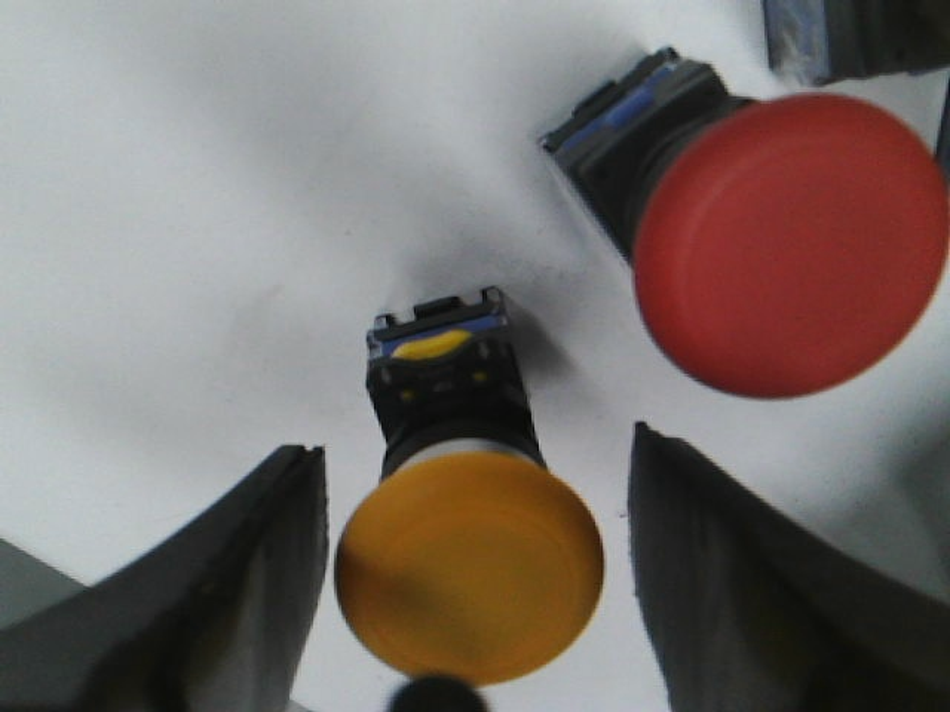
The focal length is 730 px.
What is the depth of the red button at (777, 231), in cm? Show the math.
Actual span ≈ 3.7 cm
Endpoints: (690, 144), (893, 347)
Span in pixels = √((893 − 690)² + (347 − 144)²) = 287 px
Depth = focal length × actual span ÷ span in pixels = 730 × 3.7 ÷ 287 = 9.4 cm
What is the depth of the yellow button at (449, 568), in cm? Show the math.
Actual span ≈ 3.8 cm
Endpoints: (336, 568), (601, 568)
Span in pixels = 601 − 336 = 265 px
Depth = focal length × actual span ÷ span in pixels = 730 × 3.8 ÷ 265 = 10.5 cm
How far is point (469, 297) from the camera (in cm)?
16.8
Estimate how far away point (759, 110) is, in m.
0.09
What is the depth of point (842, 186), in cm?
8.5
